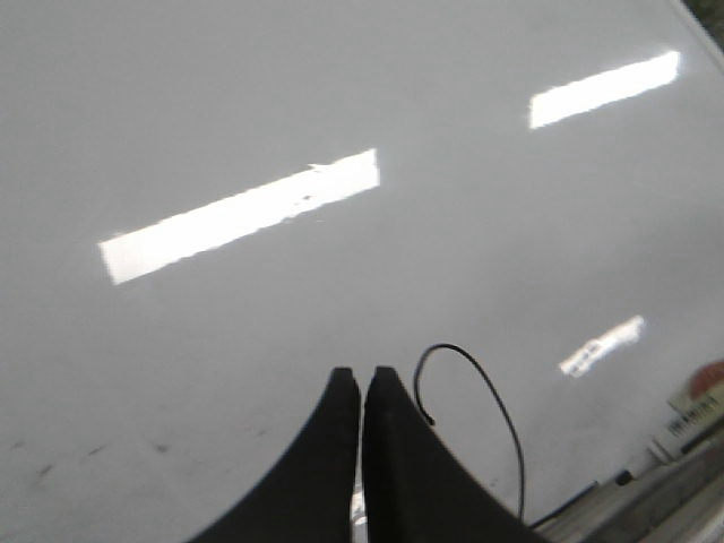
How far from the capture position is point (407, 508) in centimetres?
6.7

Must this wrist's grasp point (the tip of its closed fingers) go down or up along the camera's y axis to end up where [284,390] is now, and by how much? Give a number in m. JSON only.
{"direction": "down", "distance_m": 0.045}

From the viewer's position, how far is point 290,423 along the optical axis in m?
0.299

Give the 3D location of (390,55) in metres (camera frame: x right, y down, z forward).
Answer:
(0.022, -0.151, 0.438)

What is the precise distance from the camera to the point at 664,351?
384mm

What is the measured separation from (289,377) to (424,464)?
0.789 feet

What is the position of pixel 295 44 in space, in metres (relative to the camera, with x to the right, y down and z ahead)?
(-0.049, -0.151, 0.414)

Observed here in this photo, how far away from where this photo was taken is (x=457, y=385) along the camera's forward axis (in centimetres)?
33.5

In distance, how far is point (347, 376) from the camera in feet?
0.362

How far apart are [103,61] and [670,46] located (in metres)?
0.507

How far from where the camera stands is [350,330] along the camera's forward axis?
33.2 centimetres

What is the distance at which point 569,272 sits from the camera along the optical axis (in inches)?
15.53

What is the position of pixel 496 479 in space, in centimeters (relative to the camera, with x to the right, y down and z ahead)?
(7.5, 13.0, 31.7)

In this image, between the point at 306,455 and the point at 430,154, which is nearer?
the point at 306,455

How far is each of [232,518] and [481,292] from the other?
0.317m

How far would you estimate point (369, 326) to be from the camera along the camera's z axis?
0.336 meters

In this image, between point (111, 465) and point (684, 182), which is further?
point (684, 182)

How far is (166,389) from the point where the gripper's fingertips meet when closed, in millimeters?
205

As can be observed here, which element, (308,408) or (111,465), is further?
(308,408)

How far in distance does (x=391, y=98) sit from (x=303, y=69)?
6.8cm

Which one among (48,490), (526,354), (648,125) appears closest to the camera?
(48,490)

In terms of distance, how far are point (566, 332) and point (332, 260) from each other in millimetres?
163

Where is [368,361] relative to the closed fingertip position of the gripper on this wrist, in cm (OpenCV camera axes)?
(0.4, 3.3, 21.0)

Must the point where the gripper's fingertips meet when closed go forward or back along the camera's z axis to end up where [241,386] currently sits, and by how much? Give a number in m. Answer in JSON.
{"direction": "forward", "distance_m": 0.185}

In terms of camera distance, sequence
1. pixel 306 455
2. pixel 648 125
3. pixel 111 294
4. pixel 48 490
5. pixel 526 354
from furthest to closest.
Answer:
pixel 648 125 > pixel 526 354 > pixel 111 294 > pixel 48 490 > pixel 306 455

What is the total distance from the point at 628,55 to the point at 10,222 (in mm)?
516

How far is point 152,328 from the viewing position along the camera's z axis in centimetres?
30.2
